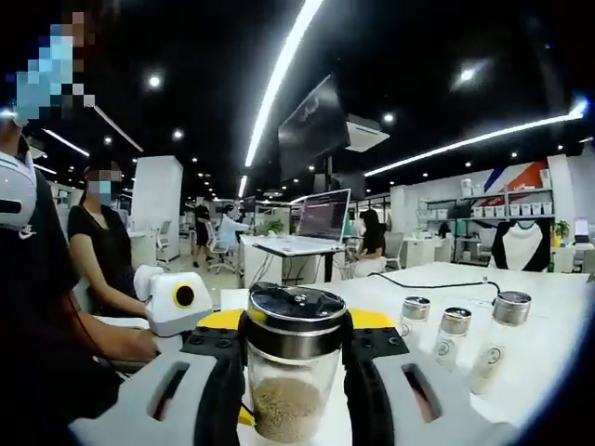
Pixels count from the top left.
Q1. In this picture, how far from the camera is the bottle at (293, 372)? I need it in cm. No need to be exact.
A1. about 8 cm

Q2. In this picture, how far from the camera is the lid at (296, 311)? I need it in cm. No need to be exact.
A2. about 8 cm

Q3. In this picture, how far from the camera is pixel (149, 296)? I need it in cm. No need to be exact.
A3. about 16 cm

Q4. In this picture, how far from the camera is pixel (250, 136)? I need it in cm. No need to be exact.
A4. about 378 cm

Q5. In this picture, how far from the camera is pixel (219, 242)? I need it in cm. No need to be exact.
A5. about 348 cm

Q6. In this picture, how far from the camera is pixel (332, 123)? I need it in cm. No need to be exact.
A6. about 68 cm

